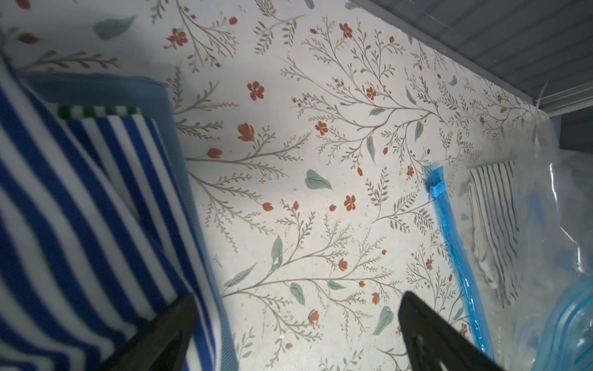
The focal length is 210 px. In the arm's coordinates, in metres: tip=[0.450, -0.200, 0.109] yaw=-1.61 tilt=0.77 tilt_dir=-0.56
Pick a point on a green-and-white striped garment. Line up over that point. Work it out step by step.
Green-and-white striped garment: pixel (99, 111)
Going straight down, the gripper lands at: (250, 268)
Offset right in the picture: about -0.092 m
Offset up in the picture: about 0.087 m
Picture right, in the arm's axes = (cos(yaw), sin(yaw)) = (cos(-1.61), sin(-1.61)) = (-0.039, -0.999)
Picture up, in the arm's axes = (-sin(yaw), cos(yaw)) = (0.999, -0.039)
Move = offset right * picture right + offset up * picture up = -0.092 * (-0.039, -0.999) + 0.087 * (0.999, -0.039) = (0.091, 0.089) m
Target = tip + move = (0.450, -0.200) + (0.091, 0.089) = (0.541, -0.111) m
Length of the move = sqrt(0.091^2 + 0.089^2) = 0.127 m
Already lined up (within 0.02 m)? 0.127 >= 0.02, so no
